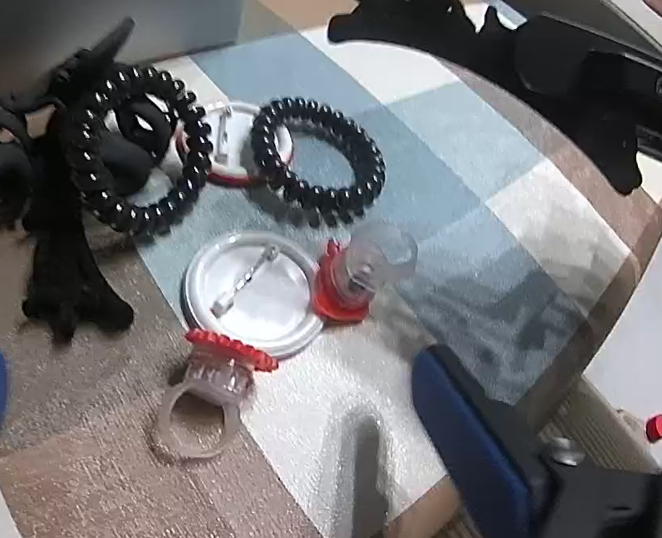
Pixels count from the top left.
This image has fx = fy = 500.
I'm wondering how far point [213, 60] is from point [124, 126].
1: 8.7 cm
2: 33.3 cm
3: 4.4 cm
4: 17.0 cm
-> 1
Is point [124, 126] more distant from the camera than 20 cm?
1: Yes
2: No
-> 2
Any idea how far point [403, 393] is from point [335, 313]?
1: 1.5 cm
2: 0.8 cm
3: 0.4 cm
4: 3.1 cm
-> 4
camera to point [485, 423] distance pls
1: 4.2 cm
2: 2.0 cm
3: 8.8 cm
4: 18.7 cm
-> 3
Distance from point [532, 79] to point [485, 423]?
1: 2.7 cm
2: 1.6 cm
3: 7.7 cm
4: 4.6 cm
-> 3
